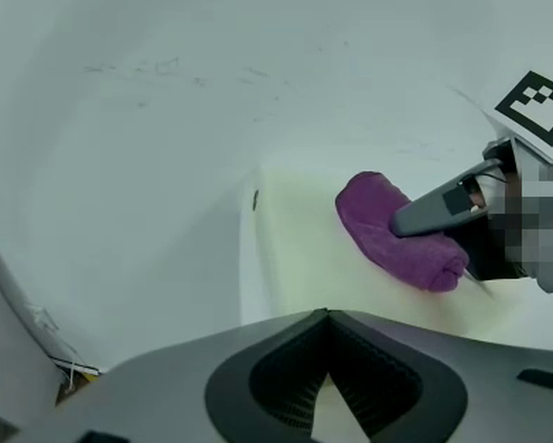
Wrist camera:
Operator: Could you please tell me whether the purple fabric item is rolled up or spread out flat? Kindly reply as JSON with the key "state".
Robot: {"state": "rolled up"}
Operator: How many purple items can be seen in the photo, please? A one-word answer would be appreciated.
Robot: One
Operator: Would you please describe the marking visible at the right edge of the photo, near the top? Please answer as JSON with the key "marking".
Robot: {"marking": "black and white pattern of squares, like a printed marker"}
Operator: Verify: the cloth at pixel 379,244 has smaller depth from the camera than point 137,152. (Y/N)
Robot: Y
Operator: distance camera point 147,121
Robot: Around 11.9in
